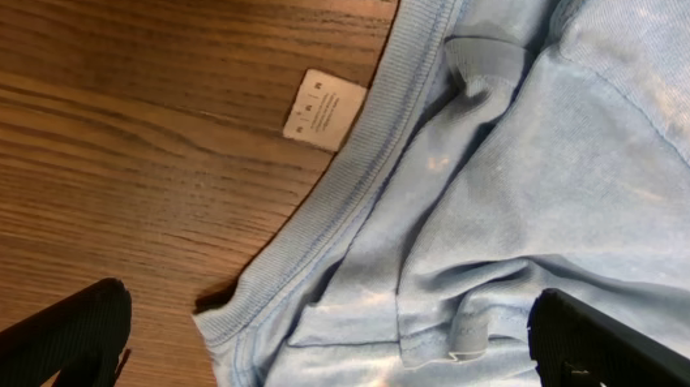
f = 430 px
**Question:** How wide do my fingers need to spread to hold the white label (cm)? A rough figure will do. Don't use digits.
**Answer:** two centimetres

